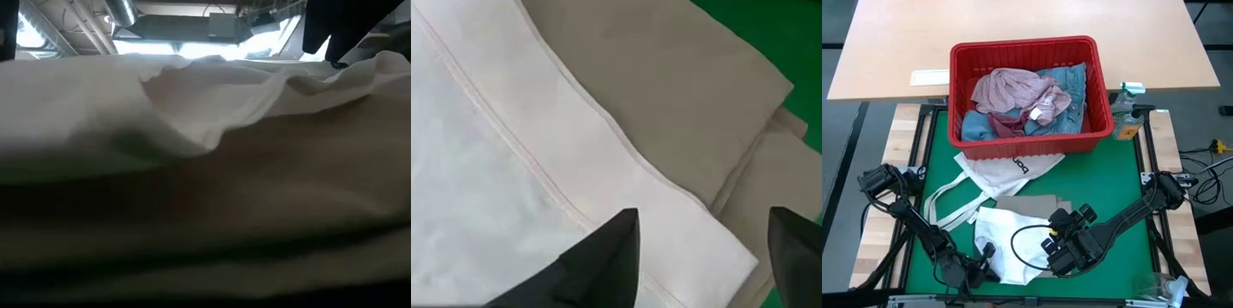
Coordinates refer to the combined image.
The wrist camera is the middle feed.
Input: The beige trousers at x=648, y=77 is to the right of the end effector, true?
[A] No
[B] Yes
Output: A
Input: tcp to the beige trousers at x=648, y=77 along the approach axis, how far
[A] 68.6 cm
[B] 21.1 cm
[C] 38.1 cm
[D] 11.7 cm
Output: D
